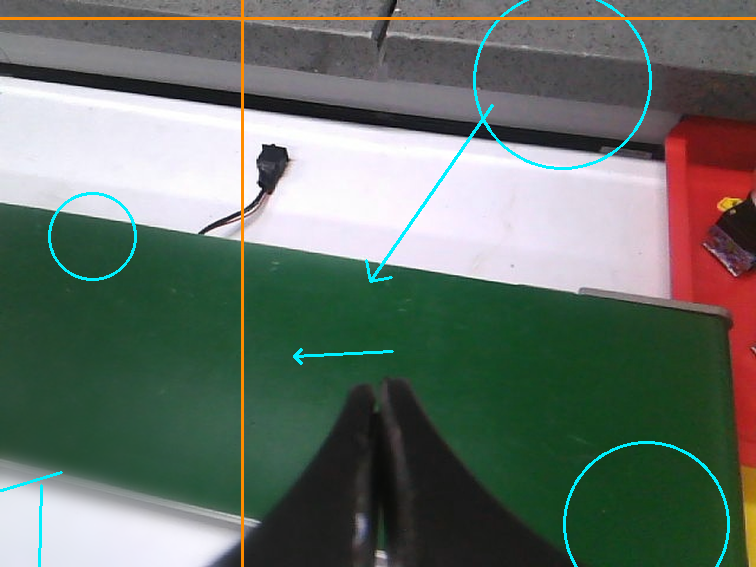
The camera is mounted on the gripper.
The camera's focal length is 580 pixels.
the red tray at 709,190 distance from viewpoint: 43.1 centimetres
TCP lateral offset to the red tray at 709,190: right 24.1 centimetres
